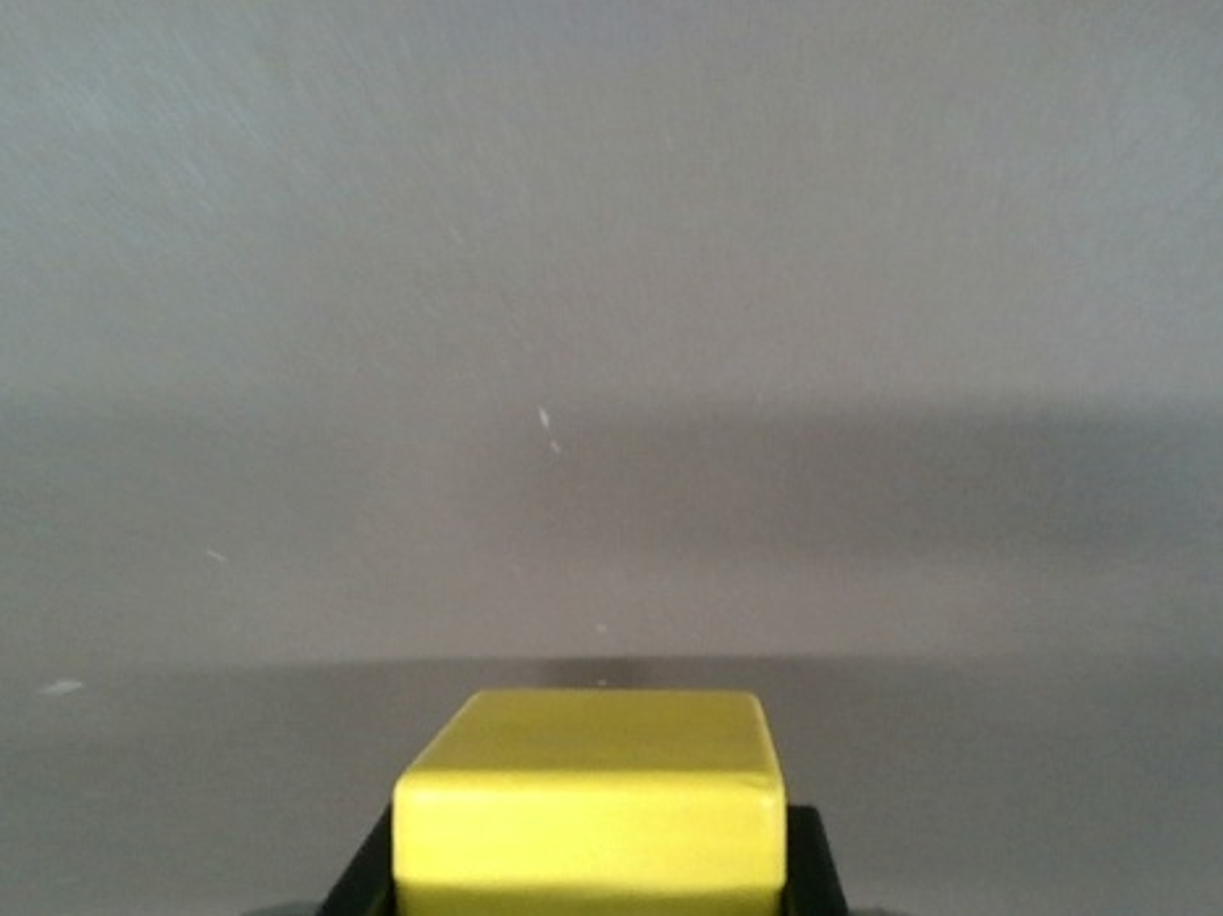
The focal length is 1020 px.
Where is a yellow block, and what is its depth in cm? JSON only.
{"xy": [594, 804], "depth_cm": 13.3}
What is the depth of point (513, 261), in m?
0.189
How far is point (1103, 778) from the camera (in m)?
0.218
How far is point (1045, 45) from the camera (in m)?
0.187
